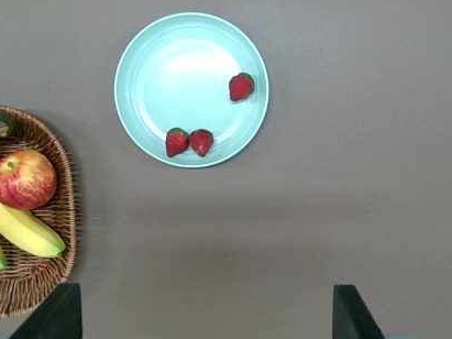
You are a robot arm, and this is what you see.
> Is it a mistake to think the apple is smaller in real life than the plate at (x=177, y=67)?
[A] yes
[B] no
[B] no
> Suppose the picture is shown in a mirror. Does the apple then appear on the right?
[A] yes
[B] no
[A] yes
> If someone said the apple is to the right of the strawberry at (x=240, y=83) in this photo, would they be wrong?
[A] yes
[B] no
[A] yes
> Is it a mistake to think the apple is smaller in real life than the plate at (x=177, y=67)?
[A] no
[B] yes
[A] no
